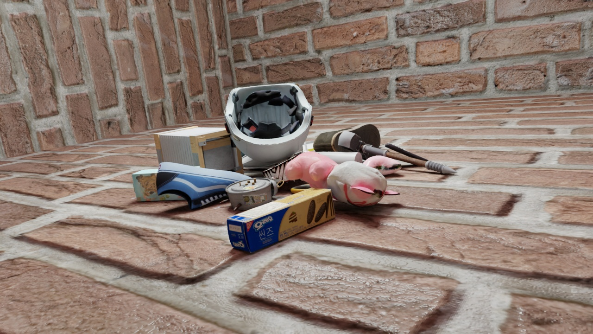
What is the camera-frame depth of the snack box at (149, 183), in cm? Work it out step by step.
Edges: (136, 200), (184, 198)
True size across the line of sight ≈ 12.1 cm
Apparent size = sqrt((184 - 136)^2 + (200 - 198)^2) = 48 px
Focal length ≈ 430 px
Distance = focal length * true size / apparent size = 430 * 12.1 / 48 = 108.4 cm
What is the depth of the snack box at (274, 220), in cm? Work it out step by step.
Edges: (229, 238), (333, 201)
True size across the line of sight ≈ 19.7 cm
Apparent size = sqrt((333 - 229)^2 + (238 - 201)^2) = 110 px
Distance = focal length * true size / apparent size = 430 * 19.7 / 110 = 77.0 cm
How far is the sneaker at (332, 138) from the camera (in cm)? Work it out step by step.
Edges: (313, 144), (380, 134)
True size across the line of sight ≈ 22.2 cm
Apparent size = sqrt((380 - 313)^2 + (144 - 134)^2) = 68 px
Distance = focal length * true size / apparent size = 430 * 22.2 / 68 = 140.4 cm
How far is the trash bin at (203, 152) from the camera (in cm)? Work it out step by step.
Edges: (154, 141), (240, 151)
True size across the line of sight ≈ 26.1 cm
Apparent size = sqrt((240 - 154)^2 + (151 - 141)^2) = 87 px
Distance = focal length * true size / apparent size = 430 * 26.1 / 87 = 129.0 cm
